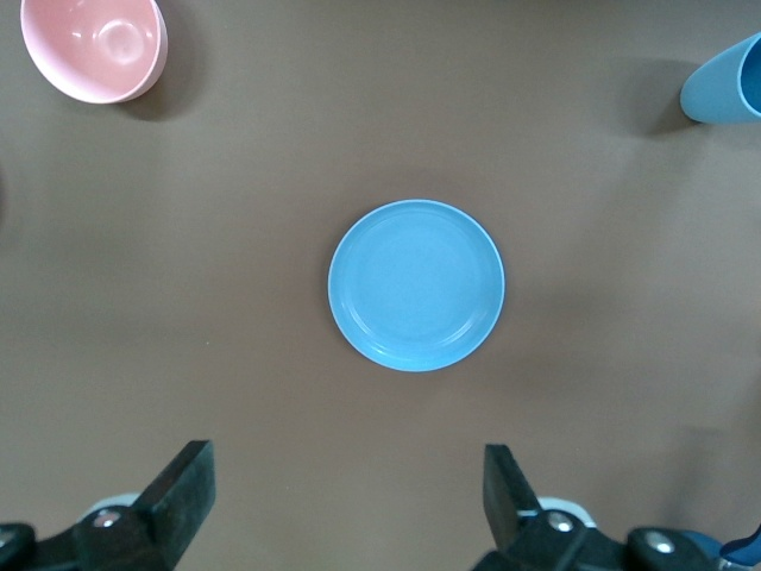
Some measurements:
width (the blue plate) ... 19.9 cm
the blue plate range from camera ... 53.8 cm
